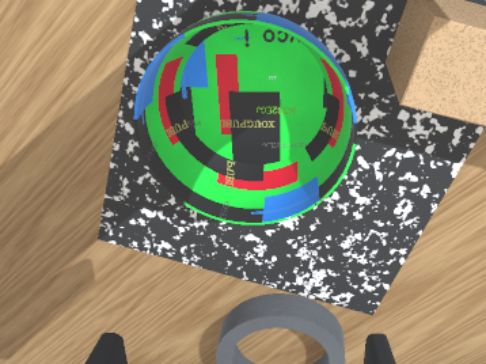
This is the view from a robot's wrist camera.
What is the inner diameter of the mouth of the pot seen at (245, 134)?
111 millimetres.
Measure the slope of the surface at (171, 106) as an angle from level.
59°.
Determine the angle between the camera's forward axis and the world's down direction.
32°.
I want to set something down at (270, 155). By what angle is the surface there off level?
1°.
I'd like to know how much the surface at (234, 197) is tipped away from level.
79°.
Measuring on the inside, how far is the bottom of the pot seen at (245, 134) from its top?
46 millimetres.
